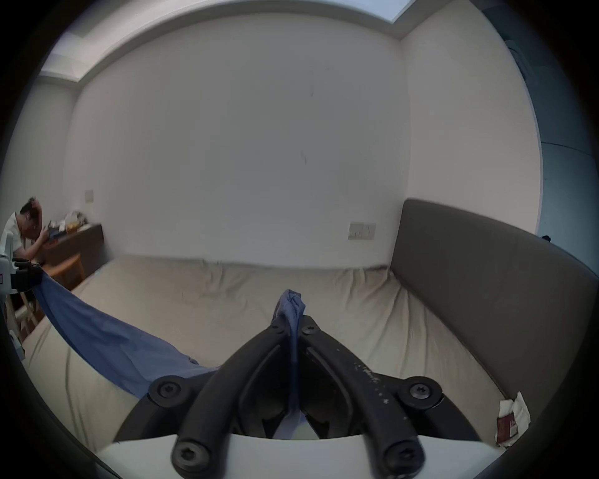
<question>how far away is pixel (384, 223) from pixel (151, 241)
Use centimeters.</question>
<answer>154.1 cm.</answer>
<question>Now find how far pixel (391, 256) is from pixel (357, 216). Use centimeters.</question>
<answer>39.9 cm.</answer>
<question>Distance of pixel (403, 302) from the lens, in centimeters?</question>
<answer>75.0 cm.</answer>
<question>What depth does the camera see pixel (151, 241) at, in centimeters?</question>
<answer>92.0 cm.</answer>
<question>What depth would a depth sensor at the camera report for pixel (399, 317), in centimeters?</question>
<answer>64.2 cm.</answer>
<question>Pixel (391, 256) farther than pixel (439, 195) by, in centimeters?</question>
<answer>40.1 cm.</answer>
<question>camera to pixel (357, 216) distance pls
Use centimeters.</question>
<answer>100.4 cm.</answer>
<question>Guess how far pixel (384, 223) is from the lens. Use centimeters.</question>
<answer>103.3 cm.</answer>
